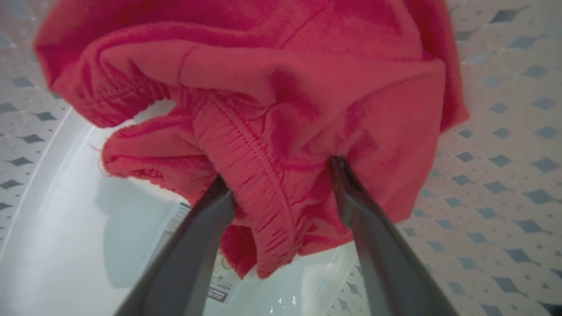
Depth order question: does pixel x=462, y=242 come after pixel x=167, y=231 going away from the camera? No
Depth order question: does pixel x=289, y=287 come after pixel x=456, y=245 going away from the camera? Yes
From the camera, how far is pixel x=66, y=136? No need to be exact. 10 centimeters
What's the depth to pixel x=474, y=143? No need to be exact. 12 centimeters
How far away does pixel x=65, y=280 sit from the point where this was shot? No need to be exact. 12 centimeters
